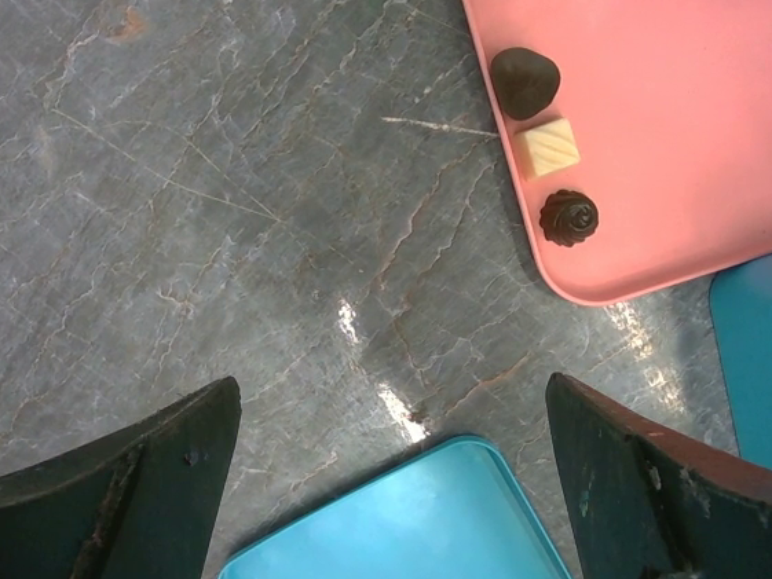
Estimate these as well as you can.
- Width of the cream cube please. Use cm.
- 2.7 cm
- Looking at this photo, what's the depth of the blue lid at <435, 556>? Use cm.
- 31.7 cm
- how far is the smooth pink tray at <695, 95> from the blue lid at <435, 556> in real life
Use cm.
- 29.1 cm
